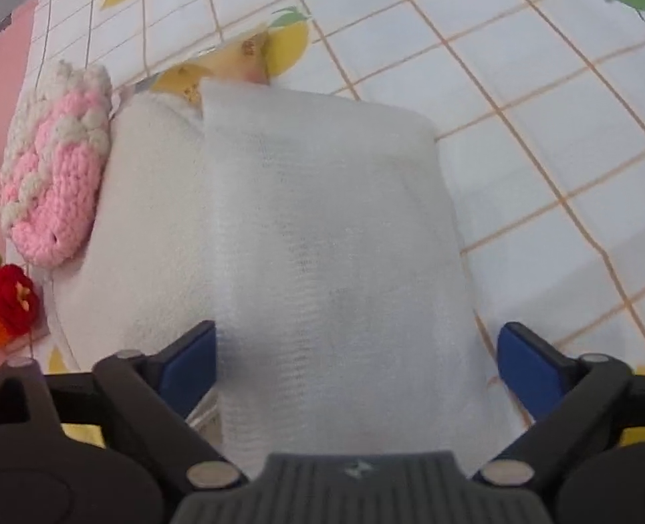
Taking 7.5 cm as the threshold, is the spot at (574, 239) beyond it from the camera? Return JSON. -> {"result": true}
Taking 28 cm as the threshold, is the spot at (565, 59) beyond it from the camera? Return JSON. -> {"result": false}
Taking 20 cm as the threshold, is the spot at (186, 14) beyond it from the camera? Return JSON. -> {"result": true}
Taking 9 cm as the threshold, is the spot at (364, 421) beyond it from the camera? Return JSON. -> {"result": true}
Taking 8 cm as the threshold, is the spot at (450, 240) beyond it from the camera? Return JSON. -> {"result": true}
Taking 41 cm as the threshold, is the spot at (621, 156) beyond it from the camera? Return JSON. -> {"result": false}
